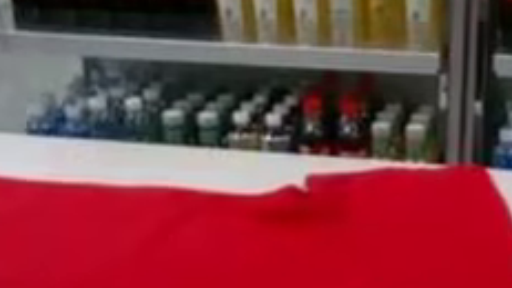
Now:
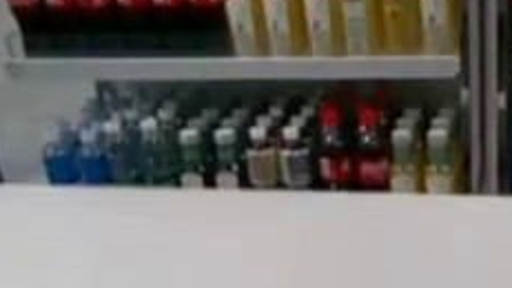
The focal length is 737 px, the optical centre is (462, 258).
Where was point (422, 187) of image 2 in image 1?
hidden
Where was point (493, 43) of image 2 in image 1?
[473, 44]
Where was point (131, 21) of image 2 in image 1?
[122, 0]
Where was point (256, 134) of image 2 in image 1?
[238, 118]
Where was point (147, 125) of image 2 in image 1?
[132, 104]
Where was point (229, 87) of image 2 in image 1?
[215, 72]
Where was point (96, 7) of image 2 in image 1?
out of view
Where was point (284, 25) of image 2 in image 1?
[272, 13]
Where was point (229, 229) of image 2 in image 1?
[198, 179]
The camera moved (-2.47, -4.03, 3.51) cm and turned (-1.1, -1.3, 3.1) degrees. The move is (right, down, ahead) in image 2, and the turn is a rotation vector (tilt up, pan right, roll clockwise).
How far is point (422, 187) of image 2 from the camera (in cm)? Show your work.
Match in image 1: hidden, so can't triangulate
Depth by eye ~ 147.8 cm
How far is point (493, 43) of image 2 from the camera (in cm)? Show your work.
Match in image 1: (473, 44)
Lens distortion: small
Without the rotation = (473, 44) rotated by (1.1, 1.3, -3.1) degrees = (478, 28)
Shift in x = 478 - 493 = -15 px
Pixels from centre = 478 - 462 = 16 px
Depth = (focal length * move right - pixels from centre * move ahead) / shift = (737 * (-2.47) - 16 * 3.51) / (-15) = (-1820.39 - 56.16) / (-15) = -1876.55 / (-15) = 125.1 cm
